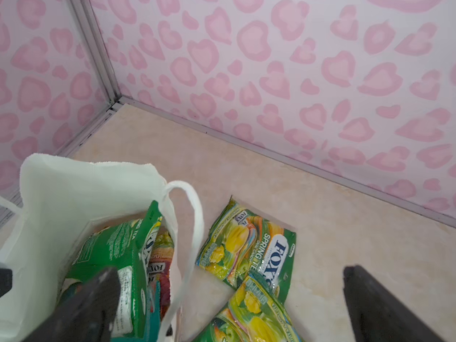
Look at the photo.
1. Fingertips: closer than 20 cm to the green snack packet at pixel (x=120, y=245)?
no
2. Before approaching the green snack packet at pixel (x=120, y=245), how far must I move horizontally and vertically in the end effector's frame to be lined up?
left: 12.7 cm / down: 14.7 cm
